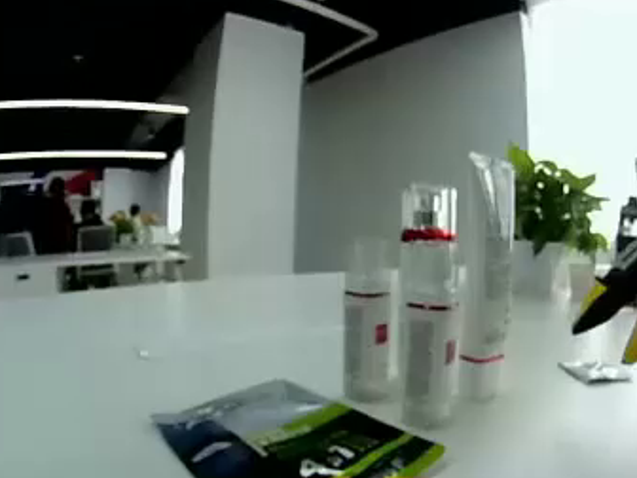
(1) Can you tell how far the surface at (427, 91) is from the camera? [feet] Leave out the unit.
Solution: 9.1
(2) Estimate, in the real 3D scene, the distance from the surface at (311, 226) to the surface at (427, 91). [feet] Leave out the unit.
Solution: 5.2
(3) Please determine whether the surface at (450, 198) is closer to the camera than the surface at (311, 226).
Solution: Yes
(4) the surface at (251, 359) vs the surface at (262, 148), which is further away
Solution: surface at (262, 148)
